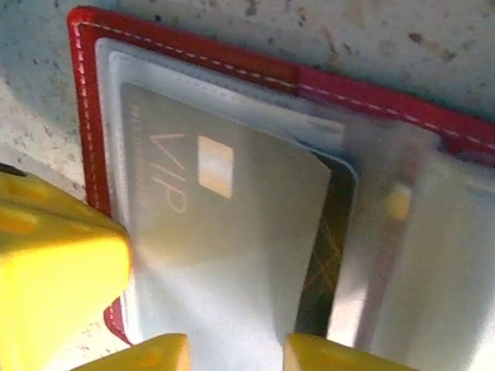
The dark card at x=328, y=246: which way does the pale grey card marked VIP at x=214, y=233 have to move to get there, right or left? right
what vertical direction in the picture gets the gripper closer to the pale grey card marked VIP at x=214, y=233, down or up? up
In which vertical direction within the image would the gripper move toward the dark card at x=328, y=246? up
